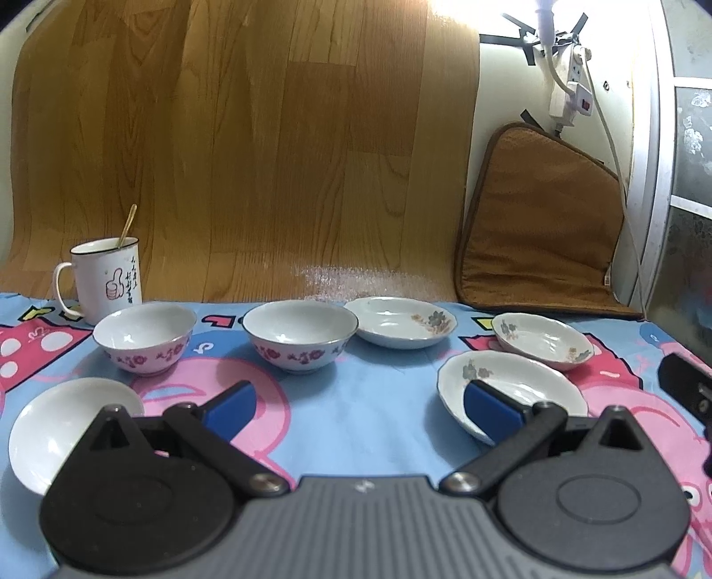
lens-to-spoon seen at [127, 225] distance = 33.3 cm
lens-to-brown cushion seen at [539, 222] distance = 47.2 cm
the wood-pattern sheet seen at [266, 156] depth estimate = 38.5 cm
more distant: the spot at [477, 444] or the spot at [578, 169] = the spot at [578, 169]
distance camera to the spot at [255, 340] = 22.8 cm
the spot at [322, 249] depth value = 44.8 cm
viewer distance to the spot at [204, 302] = 38.1 cm
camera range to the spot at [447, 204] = 46.0 cm
